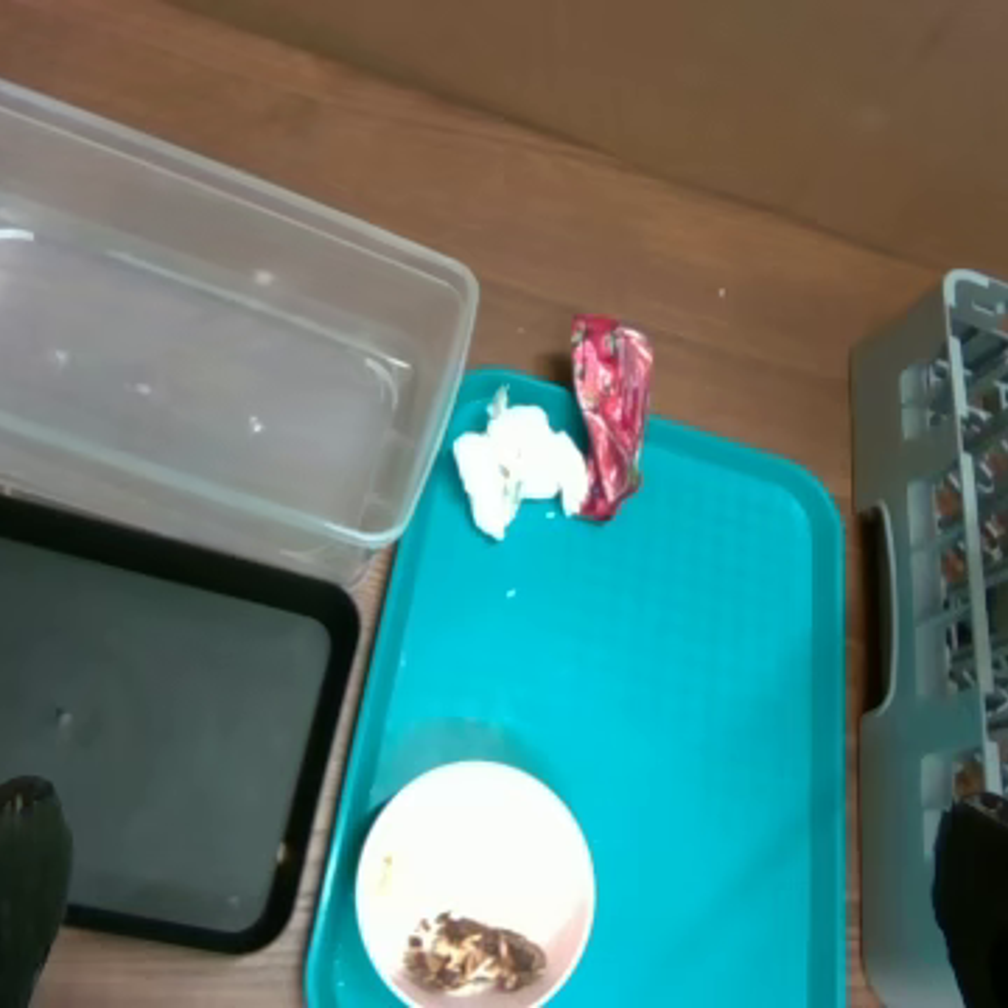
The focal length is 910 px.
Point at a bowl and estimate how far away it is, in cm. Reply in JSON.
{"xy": [477, 852], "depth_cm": 48.1}
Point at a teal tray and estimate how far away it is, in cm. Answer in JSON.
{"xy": [611, 656], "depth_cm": 56.4}
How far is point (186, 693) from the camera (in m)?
0.479
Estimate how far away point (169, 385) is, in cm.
54.2
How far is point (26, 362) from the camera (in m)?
0.521
